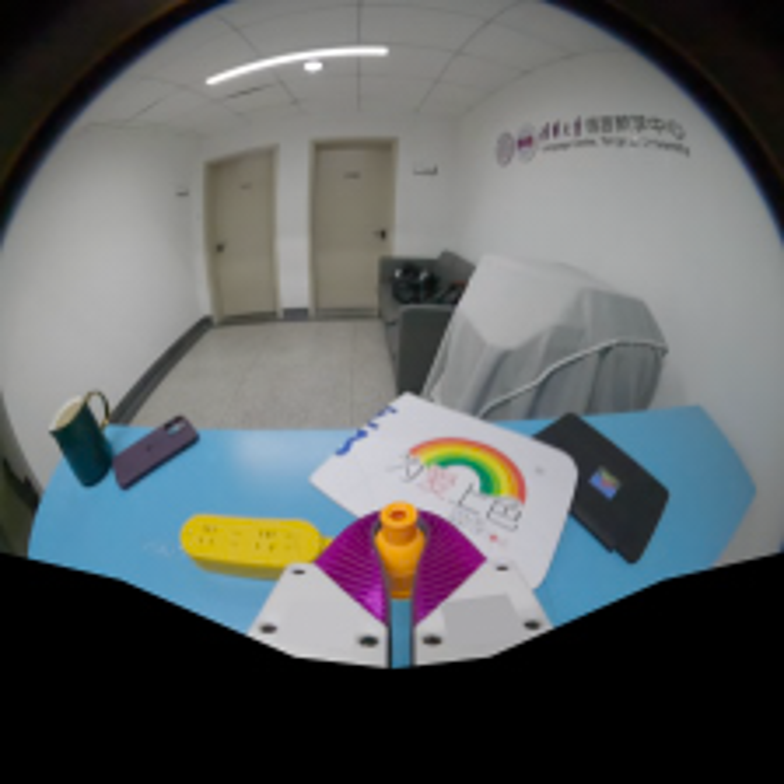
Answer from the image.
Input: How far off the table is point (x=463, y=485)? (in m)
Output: roughly 0.015 m
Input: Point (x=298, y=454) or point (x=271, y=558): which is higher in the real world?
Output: point (x=271, y=558)
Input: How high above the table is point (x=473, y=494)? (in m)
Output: roughly 0.016 m
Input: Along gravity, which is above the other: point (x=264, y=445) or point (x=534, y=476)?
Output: point (x=534, y=476)
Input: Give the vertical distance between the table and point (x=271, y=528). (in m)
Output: roughly 0.035 m
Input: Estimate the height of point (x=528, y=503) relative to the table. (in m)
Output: roughly 0.020 m
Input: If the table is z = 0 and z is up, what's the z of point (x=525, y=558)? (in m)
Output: roughly 0.018 m
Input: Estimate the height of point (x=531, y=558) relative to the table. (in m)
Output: roughly 0.019 m
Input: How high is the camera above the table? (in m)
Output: roughly 0.288 m
